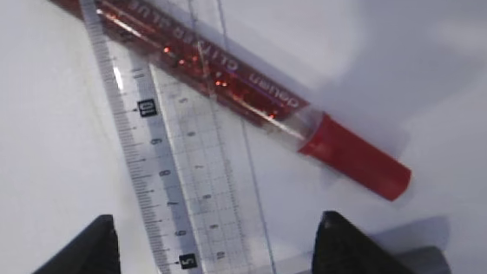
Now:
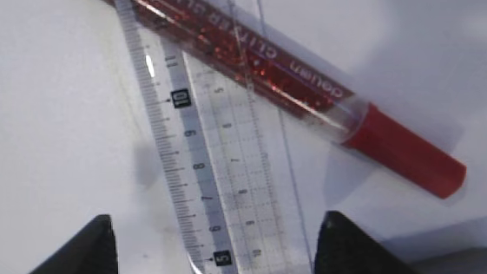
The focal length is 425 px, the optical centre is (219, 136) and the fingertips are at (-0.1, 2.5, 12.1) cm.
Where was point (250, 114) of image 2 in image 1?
[213, 123]
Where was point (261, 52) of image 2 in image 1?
[223, 64]
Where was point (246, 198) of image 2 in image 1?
[210, 202]
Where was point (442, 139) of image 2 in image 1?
[390, 146]
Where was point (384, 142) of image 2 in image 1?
[337, 149]
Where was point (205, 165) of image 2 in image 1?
[171, 171]
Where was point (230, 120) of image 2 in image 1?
[194, 128]
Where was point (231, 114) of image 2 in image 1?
[195, 123]
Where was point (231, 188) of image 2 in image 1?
[196, 194]
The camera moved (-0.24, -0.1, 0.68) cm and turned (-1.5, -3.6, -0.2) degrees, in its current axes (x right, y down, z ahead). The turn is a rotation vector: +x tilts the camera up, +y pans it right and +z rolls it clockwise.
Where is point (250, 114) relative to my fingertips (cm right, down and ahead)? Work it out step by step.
In image 1: (213, 123)
Lens distortion: small
Corrected for the turn = (213, 123) rotated by (1.5, 3.6, 0.2) degrees = (240, 112)
Disparity in x = 240 - 250 = -10 px
Pixels from centre = 240 - 219 = 21 px
Depth = (focal length · move right - pixels from centre · move ahead) / disparity = (425 · (-0.24) - 21 · 0.68) / (-10) = (-102 - 14.28) / (-10) = -116.28 / (-10) = 11.6 cm
Right of the camera = (x - centre x) · depth / focal length = (250 - 219) · 11.6 / 425 = 0.8 cm
Down from the camera = (y - centre y) · depth / focal length = (114 - 136) · 11.6 / 425 = -0.6 cm
From the fingertips = (right, down, depth) - fingertips = (0.8, -0.6, 11.6) - (-0.1, 2.5, 12.1) = (0.9, -3.1, -0.5) cm
Between the fingers? no
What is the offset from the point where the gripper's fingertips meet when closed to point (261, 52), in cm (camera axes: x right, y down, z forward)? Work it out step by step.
In image 1: (223, 64)
Lens distortion: small
Corrected for the turn = (223, 64) rotated by (1.5, 3.6, 0.2) degrees = (250, 52)
Disparity in x = 250 - 261 = -11 px
Pixels from centre = 250 - 219 = 31 px
Depth = (focal length · move right - pixels from centre · move ahead) / disparity = (425 · (-0.24) - 31 · 0.68) / (-11) = (-102 - 21.08) / (-11) = -123.08 / (-11) = 11.2 cm
Right of the camera = (x - centre x) · depth / focal length = (261 - 219) · 11.2 / 425 = 1.1 cm
Down from the camera = (y - centre y) · depth / focal length = (52 - 136) · 11.2 / 425 = -2.2 cm
From the fingertips = (right, down, depth) - fingertips = (1.1, -2.2, 11.2) - (-0.1, 2.5, 12.1) = (1.2, -4.7, -0.9) cm
Between the fingers? no
